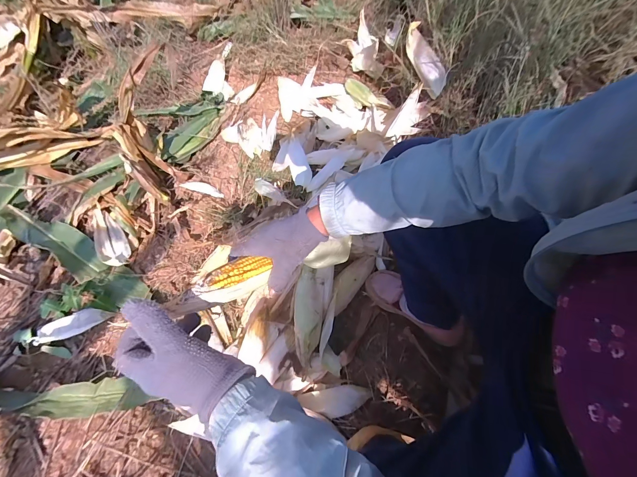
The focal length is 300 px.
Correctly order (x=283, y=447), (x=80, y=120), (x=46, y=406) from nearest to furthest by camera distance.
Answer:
(x=283, y=447) < (x=46, y=406) < (x=80, y=120)

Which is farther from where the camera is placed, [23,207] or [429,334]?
[23,207]

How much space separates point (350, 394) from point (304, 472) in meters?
0.47

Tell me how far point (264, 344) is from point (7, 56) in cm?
148.6

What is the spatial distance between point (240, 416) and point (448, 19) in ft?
3.36

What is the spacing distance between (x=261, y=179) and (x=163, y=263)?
0.37 m

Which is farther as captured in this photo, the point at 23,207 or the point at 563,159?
the point at 23,207

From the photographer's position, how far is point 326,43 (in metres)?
1.15

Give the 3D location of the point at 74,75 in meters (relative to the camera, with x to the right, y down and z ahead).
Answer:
(-1.050, -0.704, 1.273)

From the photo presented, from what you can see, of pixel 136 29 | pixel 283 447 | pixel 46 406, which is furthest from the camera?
pixel 136 29

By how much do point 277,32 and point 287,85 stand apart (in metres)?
0.23

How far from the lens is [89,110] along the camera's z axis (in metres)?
1.03

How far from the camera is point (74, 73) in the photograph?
127.3cm

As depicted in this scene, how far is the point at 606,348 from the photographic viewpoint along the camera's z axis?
0.21 metres

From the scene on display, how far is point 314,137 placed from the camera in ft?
3.13

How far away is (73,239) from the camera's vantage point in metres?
0.85

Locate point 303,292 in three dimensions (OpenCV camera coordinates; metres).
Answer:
(-0.033, 0.122, 0.662)

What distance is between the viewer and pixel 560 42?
0.83m

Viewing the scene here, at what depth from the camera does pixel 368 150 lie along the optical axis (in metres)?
0.88

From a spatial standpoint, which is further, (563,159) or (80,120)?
(80,120)

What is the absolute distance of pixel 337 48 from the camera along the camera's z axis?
3.758 ft

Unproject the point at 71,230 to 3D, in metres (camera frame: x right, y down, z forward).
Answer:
(-0.720, -0.022, 0.860)

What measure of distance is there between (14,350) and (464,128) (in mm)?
1272
